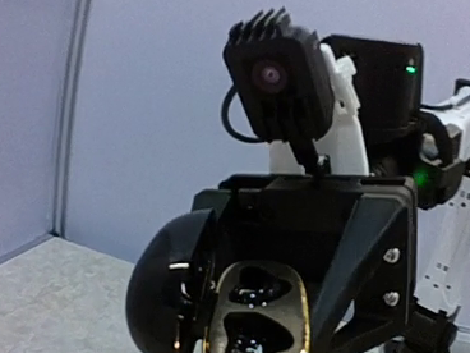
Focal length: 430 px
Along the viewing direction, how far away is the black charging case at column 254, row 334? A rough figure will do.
3 in.

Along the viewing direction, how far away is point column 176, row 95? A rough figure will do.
33 in.

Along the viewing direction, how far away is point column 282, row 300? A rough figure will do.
4 in.

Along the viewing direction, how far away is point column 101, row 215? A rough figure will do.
37 in.

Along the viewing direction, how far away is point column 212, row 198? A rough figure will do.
8 in.

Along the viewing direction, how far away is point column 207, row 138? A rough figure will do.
33 in.

